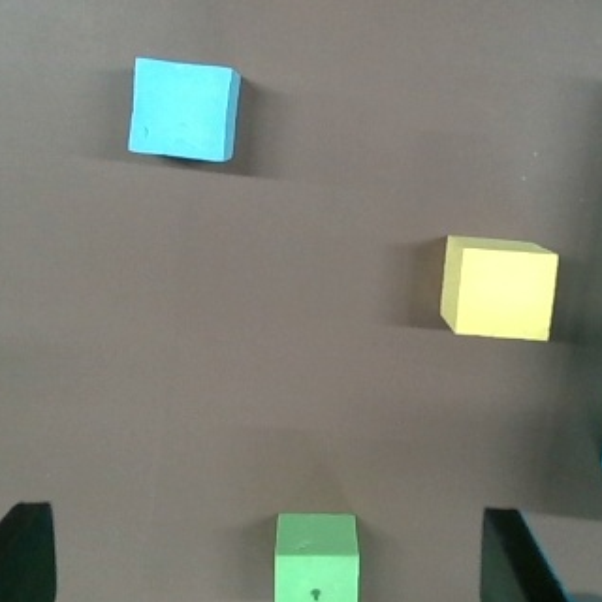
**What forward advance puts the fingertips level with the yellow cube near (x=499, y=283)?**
Roughly 31.8cm.

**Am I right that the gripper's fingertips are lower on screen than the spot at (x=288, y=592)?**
No.

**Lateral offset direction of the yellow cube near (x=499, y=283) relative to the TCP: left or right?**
The answer is right.

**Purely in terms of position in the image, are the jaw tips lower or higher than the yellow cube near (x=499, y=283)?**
In the image, the jaw tips appear lower than the yellow cube near (x=499, y=283).

